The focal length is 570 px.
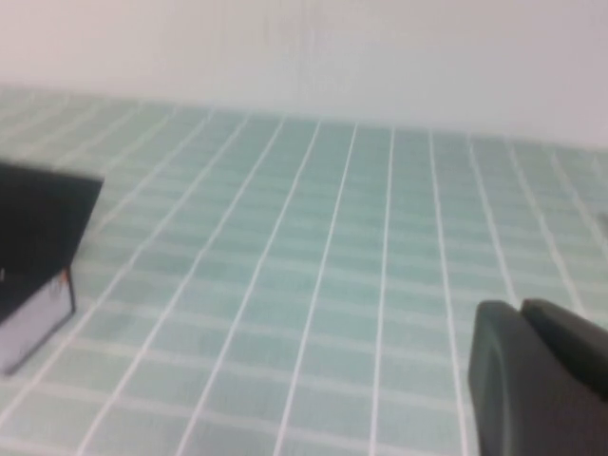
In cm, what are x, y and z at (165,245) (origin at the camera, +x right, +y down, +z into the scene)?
(-11.4, 0.4, 48.2)

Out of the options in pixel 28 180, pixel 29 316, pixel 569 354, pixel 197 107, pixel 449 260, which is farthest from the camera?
pixel 197 107

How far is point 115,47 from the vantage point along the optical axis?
0.777 m

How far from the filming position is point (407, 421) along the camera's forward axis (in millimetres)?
331

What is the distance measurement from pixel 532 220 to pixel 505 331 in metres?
0.523

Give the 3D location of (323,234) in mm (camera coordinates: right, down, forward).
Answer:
(19, -6, 521)

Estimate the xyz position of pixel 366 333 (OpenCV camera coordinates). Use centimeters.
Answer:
(4.4, 6.5, 39.9)

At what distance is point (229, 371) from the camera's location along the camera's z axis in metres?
0.355

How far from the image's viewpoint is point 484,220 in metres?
0.570

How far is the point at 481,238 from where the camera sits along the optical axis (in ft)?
1.763

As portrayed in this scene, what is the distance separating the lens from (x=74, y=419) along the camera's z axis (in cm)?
31.4

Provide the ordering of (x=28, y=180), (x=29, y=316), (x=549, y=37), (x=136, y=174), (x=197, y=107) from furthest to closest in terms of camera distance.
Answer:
(x=197, y=107) → (x=549, y=37) → (x=136, y=174) → (x=28, y=180) → (x=29, y=316)

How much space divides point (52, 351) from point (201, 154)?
1.158ft

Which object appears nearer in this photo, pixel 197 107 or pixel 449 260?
pixel 449 260

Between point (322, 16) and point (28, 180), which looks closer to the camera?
point (28, 180)

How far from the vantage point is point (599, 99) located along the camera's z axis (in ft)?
2.387

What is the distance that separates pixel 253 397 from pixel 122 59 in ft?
1.969

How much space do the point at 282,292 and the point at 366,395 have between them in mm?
116

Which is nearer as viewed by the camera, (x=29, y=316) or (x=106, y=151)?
(x=29, y=316)

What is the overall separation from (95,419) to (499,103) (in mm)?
629

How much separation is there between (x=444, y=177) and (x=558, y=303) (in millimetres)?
248

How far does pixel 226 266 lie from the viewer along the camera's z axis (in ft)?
1.510

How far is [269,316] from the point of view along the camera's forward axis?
0.407 metres
